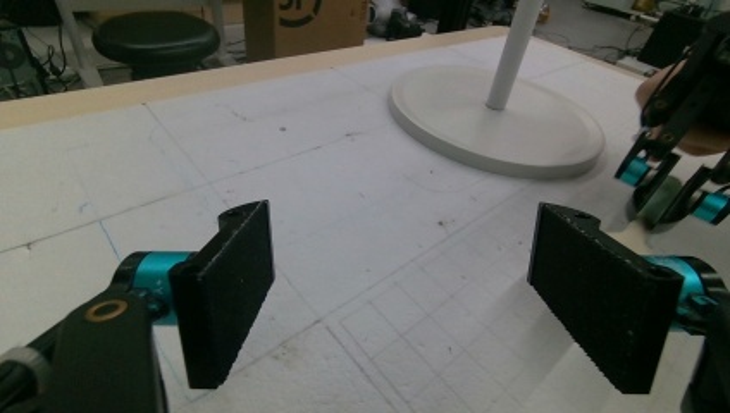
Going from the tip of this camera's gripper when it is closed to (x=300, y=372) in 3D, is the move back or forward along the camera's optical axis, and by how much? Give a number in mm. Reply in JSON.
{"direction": "forward", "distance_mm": 48}

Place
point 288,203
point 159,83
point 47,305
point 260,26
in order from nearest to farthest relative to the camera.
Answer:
point 47,305 → point 288,203 → point 159,83 → point 260,26

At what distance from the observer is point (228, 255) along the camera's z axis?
3.04 inches

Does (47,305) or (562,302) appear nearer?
(562,302)

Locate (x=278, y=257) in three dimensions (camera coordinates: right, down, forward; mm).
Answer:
(-49, 28, 209)

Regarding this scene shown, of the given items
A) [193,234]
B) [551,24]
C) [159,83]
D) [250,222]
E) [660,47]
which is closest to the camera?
[250,222]

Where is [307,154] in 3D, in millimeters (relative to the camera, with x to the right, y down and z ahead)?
(-45, -41, 289)

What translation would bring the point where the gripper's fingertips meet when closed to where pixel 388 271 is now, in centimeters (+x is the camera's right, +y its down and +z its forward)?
(0.3, 2.9, 9.7)

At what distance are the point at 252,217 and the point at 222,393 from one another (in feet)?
0.328

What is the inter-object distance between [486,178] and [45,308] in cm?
28.0

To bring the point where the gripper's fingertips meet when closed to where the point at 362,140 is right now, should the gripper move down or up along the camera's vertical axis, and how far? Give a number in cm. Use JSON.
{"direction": "up", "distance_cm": 6.3}

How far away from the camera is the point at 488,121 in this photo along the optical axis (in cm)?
34.6

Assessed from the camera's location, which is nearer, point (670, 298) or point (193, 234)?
point (670, 298)

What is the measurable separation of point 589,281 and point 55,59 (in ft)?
6.930

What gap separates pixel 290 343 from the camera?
0.171 meters

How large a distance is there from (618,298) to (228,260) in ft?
0.256

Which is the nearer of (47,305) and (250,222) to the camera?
(250,222)

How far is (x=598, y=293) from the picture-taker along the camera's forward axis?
0.078 meters

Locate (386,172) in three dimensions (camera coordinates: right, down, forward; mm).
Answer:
(16, -25, 283)

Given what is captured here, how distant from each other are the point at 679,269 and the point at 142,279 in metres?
0.109

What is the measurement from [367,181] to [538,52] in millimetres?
462

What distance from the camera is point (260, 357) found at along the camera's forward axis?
0.540ft

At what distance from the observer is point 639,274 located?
0.220 ft

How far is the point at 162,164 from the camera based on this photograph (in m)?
0.257

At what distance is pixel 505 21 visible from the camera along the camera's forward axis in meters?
3.110

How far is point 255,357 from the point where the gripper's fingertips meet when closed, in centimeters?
9.7

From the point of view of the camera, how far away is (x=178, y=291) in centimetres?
6.7
